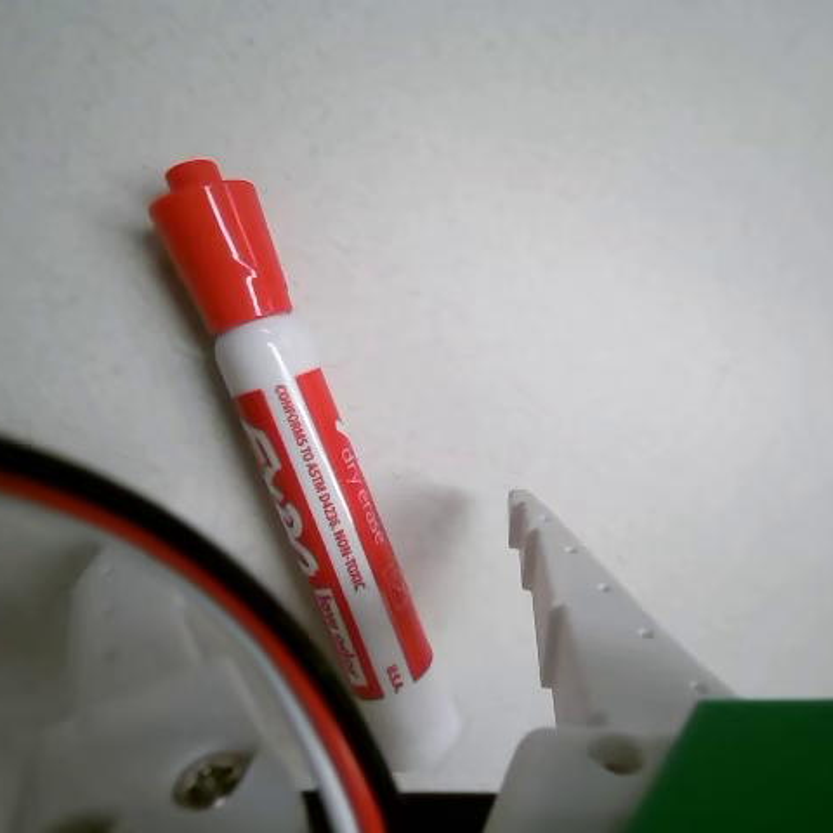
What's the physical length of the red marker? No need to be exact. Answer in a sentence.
The estimated length of the red marker is 15 centimetres.

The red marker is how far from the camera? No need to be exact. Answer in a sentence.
The estimated depth of the red marker from the camera is 13 centimetres.

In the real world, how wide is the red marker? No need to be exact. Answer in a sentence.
To grasp the red marker, the gripper must open about 2 centimetres.

